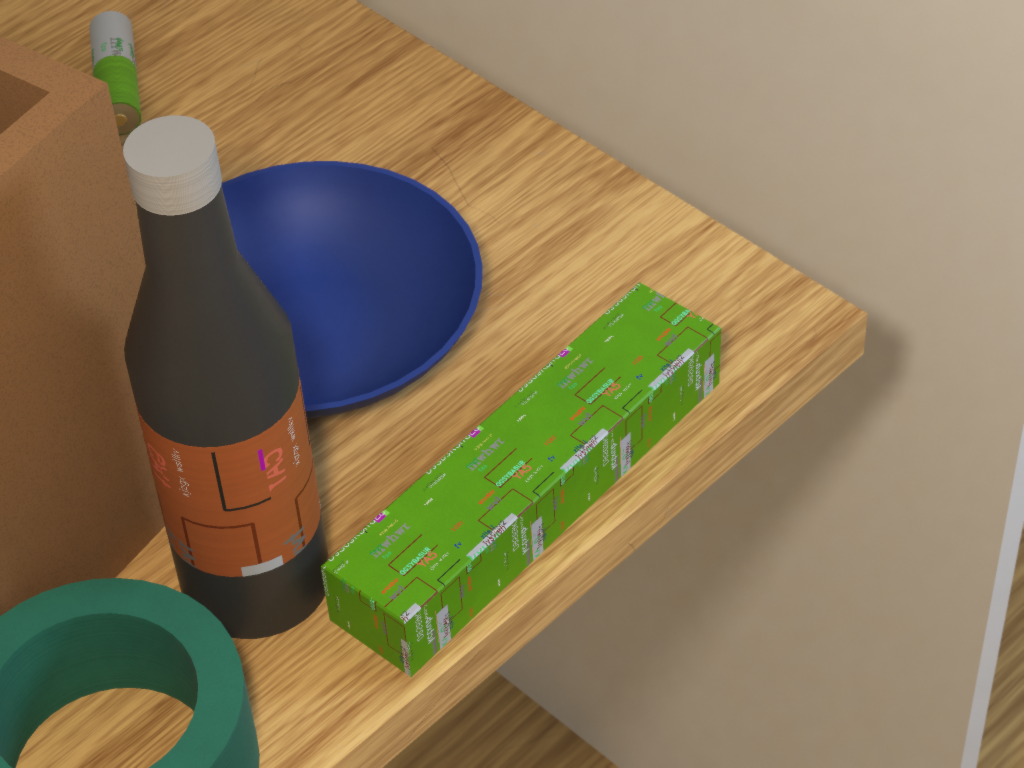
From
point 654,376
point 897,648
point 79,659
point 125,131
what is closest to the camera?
point 79,659

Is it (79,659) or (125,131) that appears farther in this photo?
(125,131)

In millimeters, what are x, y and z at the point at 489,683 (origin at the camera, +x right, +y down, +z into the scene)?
(-18, 242, 1877)

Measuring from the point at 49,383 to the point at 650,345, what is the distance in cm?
25.3

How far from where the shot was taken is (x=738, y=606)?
1.536 metres

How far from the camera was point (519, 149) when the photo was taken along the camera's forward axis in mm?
1095

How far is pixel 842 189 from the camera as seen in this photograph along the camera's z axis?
1207mm

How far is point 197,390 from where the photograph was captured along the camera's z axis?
805mm

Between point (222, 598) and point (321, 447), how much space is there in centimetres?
10.5

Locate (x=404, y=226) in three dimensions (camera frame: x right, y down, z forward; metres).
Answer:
(-0.048, -0.070, 1.037)

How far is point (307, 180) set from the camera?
1046mm

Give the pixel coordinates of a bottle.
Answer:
(219, 396)

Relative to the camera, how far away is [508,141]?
109.9cm

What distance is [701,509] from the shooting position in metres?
1.499

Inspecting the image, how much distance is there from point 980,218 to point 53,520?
499 mm

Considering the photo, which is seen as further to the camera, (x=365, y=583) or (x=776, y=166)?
(x=776, y=166)

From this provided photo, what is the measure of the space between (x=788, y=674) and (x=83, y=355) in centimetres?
79.3

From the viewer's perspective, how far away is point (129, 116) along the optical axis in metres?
1.106
